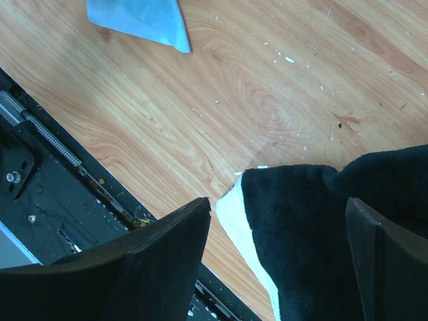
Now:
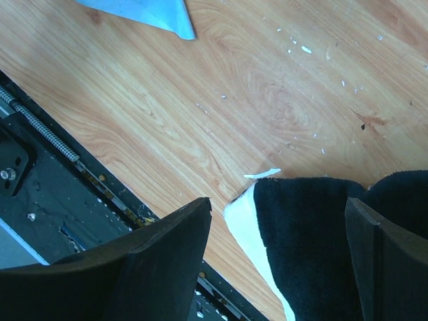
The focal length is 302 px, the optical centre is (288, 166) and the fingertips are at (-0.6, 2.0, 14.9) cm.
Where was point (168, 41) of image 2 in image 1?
[169, 54]
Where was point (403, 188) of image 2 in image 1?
[368, 165]
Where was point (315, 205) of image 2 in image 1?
[295, 186]
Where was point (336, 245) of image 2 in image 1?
[312, 218]
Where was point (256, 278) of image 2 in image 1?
[245, 274]
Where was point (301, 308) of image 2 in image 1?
[282, 278]
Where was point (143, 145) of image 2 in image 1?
[142, 147]
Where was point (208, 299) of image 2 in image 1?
[199, 297]
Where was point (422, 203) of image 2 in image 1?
[385, 177]
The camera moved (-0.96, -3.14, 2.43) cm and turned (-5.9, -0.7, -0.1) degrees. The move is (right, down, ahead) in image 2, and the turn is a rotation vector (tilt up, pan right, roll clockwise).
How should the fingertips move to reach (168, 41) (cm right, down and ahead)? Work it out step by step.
Same point in image 1: (169, 54)
Lens distortion: small
Without the rotation = (169, 54) rotated by (5.9, 0.7, 0.1) degrees = (168, 18)
Disparity in y = 18 − 41 = -23 px
Pixels from centre = 18 − 166 = -148 px
Depth = (focal length × move down − pixels from centre × move ahead) ÷ disparity = (302 × (-3.14) − (-148) × 2.43) ÷ (-23) = (-948.28 − (-359.64)) ÷ (-23) = -588.64 ÷ (-23) = 25.6 cm
Right of the camera ≈ -10.4 cm
Down from the camera ≈ -10.7 cm
Offset = (right, down, depth) − fingertips = (-10.4, -10.7, 25.6) − (-0.6, 2.0, 14.9) = (-9.8, -12.7, 10.7) cm
Between the fingers? no
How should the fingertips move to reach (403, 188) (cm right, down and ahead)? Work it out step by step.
Same point in image 1: (368, 165)
Lens distortion: small
Without the rotation = (368, 165) rotated by (5.9, 0.7, 0.1) degrees = (372, 134)
Disparity in y = 134 − 188 = -54 px
Pixels from centre = 134 − 166 = -32 px
Depth = (focal length × move down − pixels from centre × move ahead) ÷ disparity = (302 × (-3.14) − (-32) × 2.43) ÷ (-54) = (-948.28 − (-77.76)) ÷ (-54) = -870.52 ÷ (-54) = 16.1 cm
Right of the camera = (x − centre x) × depth ÷ focal length = (403 − 288) × 16.1 ÷ 302 = 6.1 cm
Down from the camera = (y − centre y) × depth ÷ focal length = (188 − 166) × 16.1 ÷ 302 = 1.2 cm
Offset = (right, down, depth) − fingertips = (6.1, 1.2, 16.1) − (-0.6, 2.0, 14.9) = (6.7, -0.8, 1.2) cm
Between the fingers? no
